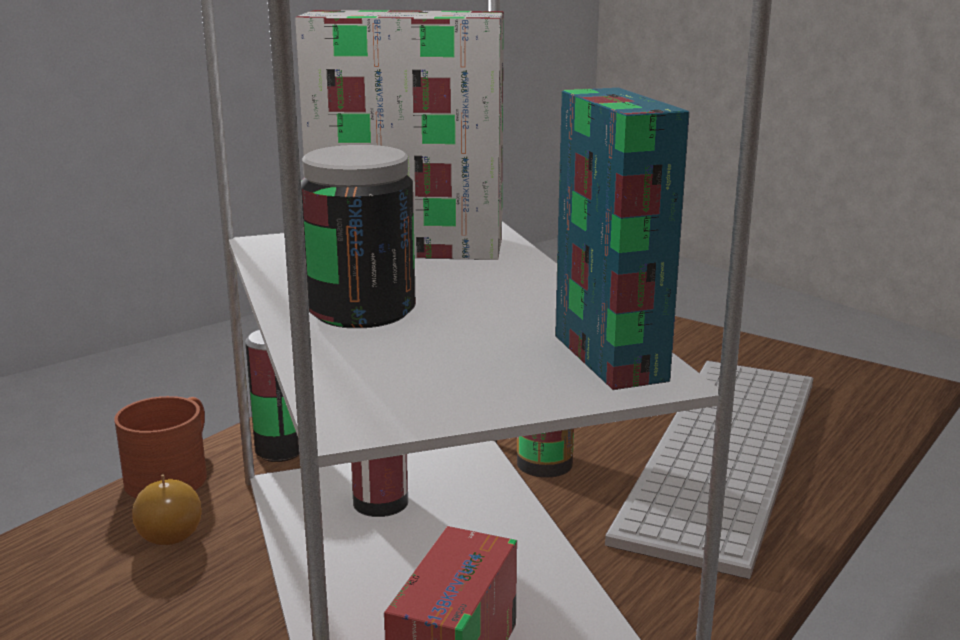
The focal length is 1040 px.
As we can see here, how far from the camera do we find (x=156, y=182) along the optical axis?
3.479 m

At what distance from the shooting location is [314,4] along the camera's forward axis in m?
3.671

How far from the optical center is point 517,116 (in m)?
4.423

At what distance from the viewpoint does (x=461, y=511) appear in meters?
0.992

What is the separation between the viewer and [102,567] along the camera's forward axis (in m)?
0.919

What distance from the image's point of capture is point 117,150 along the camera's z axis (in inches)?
132.49

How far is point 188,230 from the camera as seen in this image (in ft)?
11.814

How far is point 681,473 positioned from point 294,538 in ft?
1.258

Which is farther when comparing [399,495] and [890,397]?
[890,397]

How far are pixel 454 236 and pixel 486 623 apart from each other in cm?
32.5

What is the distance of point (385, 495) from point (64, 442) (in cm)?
222.1

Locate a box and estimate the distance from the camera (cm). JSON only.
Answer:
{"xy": [620, 232], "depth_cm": 61.5}

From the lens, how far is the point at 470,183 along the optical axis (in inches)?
34.60

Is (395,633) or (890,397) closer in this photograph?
(395,633)

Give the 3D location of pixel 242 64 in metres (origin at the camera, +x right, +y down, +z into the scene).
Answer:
(-0.810, -0.871, 3.559)

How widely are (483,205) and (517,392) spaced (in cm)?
27.5

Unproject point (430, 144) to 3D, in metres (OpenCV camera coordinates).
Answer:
(-0.041, -0.146, 0.869)

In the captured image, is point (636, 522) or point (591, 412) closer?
point (591, 412)
